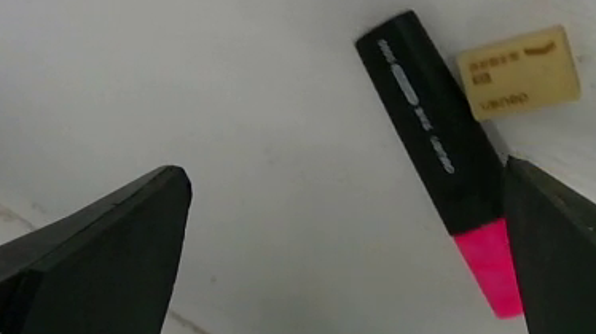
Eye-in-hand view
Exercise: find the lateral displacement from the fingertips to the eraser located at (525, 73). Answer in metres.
To be in line with the eraser located at (525, 73), the fingertips should slide 0.053 m right.
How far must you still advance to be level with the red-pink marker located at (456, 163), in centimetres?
The remaining forward travel before the fingers are even with the red-pink marker located at (456, 163) is 3.1 cm.
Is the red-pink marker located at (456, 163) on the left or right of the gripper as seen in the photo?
From the hand's current position, the red-pink marker located at (456, 163) is to the right.
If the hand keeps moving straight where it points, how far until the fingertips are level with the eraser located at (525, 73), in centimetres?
The approach-axis offset between the TCP and the eraser located at (525, 73) is 4.4 cm.
